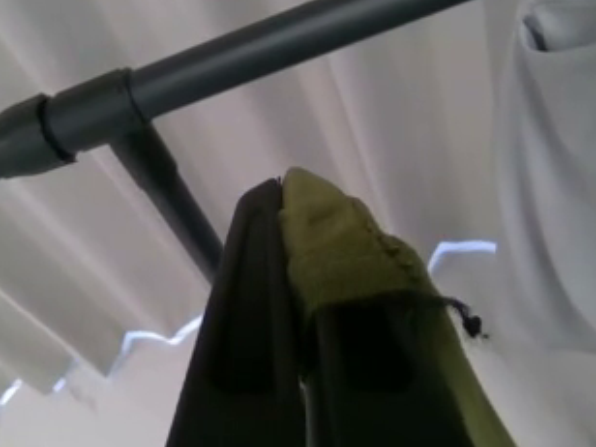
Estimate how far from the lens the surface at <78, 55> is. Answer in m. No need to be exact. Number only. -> 0.9
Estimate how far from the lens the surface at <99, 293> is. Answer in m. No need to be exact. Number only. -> 1.4
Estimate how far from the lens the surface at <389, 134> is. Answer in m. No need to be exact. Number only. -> 1.2
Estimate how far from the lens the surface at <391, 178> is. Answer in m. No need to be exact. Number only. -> 1.2
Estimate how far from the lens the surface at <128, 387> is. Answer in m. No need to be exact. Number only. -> 1.5
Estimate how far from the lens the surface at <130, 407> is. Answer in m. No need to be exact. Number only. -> 1.5
